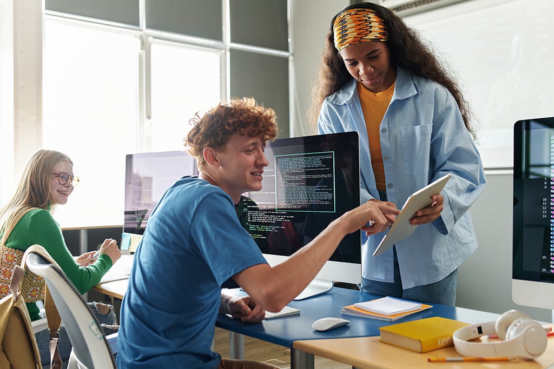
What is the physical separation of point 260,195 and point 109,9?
9.09 feet

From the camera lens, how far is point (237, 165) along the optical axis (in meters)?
1.48

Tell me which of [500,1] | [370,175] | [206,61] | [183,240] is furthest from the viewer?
[206,61]

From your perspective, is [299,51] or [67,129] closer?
[67,129]

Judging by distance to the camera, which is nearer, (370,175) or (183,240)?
(183,240)

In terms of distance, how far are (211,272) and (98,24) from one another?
328 cm

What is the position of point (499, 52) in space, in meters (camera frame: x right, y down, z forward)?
(1.57, -0.93, 3.74)

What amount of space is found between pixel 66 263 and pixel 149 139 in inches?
90.3

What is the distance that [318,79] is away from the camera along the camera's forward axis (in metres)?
2.23

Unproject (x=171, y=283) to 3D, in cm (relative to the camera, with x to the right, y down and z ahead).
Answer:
(-26, 24, 128)

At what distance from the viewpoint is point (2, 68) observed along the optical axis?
11.9 ft

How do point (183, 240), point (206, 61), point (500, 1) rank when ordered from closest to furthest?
point (183, 240) < point (500, 1) < point (206, 61)

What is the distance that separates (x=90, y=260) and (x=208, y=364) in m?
1.26

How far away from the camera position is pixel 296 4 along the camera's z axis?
521 cm

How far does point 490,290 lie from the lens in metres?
3.74

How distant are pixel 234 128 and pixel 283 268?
46 cm

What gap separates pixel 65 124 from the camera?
155 inches

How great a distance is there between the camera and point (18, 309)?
4.31 feet

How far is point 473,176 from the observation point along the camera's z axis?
1.77 m

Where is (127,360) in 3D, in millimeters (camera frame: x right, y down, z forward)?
(-368, 434, 1302)

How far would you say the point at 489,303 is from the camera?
3.75 meters

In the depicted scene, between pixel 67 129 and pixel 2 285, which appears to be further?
pixel 67 129

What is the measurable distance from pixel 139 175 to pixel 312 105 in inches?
38.5
